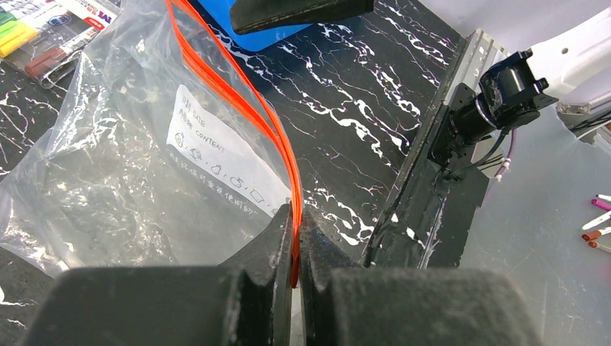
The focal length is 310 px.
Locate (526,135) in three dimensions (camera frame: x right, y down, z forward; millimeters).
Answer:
(436, -77, 593)

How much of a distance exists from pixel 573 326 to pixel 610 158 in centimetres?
43.1

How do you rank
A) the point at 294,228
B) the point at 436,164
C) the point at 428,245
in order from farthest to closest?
1. the point at 436,164
2. the point at 428,245
3. the point at 294,228

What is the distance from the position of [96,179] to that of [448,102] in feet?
1.752

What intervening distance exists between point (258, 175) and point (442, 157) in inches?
11.66

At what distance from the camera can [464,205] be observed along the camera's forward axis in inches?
18.44

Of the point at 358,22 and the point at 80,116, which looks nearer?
the point at 80,116

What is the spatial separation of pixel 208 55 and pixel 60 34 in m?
0.158

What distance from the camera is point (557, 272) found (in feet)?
1.612

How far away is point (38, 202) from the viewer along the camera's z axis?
284 millimetres

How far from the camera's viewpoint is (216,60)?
1.313 feet

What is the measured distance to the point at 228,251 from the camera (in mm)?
328

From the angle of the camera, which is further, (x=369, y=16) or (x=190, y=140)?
(x=369, y=16)

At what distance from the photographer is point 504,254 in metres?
0.465

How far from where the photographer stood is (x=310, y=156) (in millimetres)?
405

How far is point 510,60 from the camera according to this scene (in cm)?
41.0

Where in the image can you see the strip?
(230, 79)

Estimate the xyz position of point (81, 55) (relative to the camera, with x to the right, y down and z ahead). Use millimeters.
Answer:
(-243, -134, 341)
